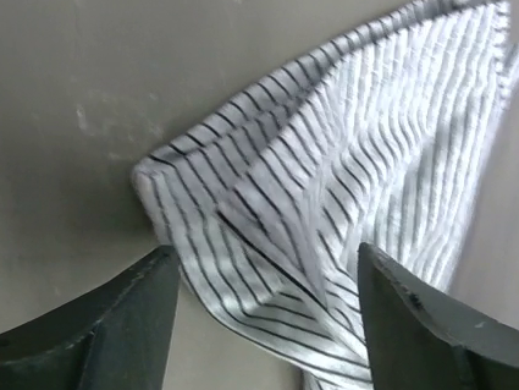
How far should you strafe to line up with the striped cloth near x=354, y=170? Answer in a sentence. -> Measured sideways from the fingers, the position of the striped cloth near x=354, y=170 is 3.5cm right.
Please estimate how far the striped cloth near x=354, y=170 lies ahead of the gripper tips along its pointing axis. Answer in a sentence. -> For the fingertips to be even with the striped cloth near x=354, y=170, the arm must advance 4.8cm.
